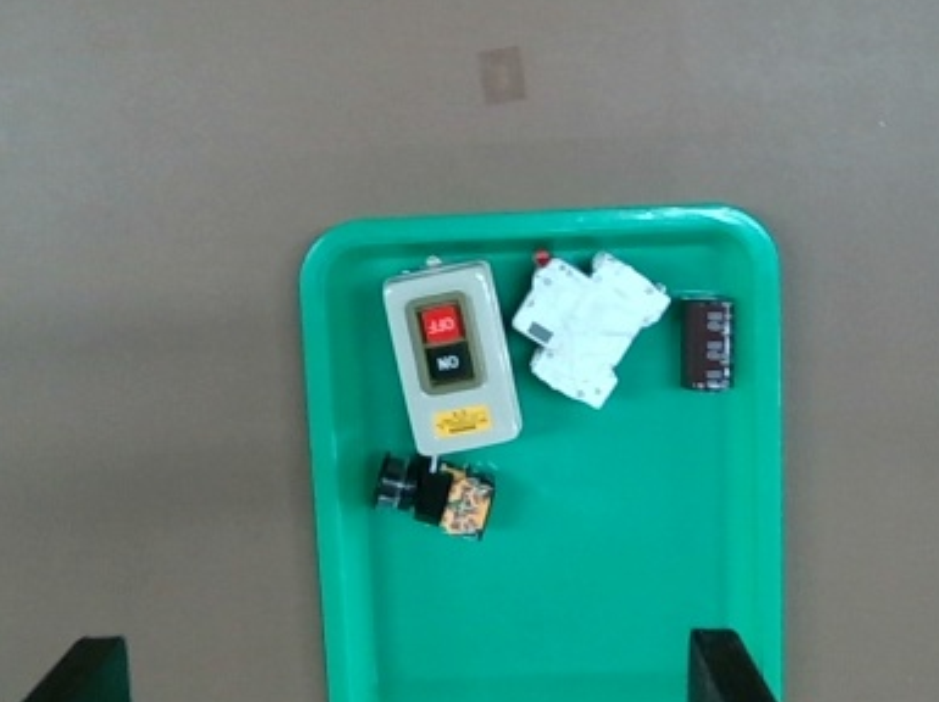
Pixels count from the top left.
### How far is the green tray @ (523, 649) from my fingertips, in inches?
17.3 in.

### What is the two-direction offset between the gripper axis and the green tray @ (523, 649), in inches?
Right by 1.6 in / down by 7.5 in.

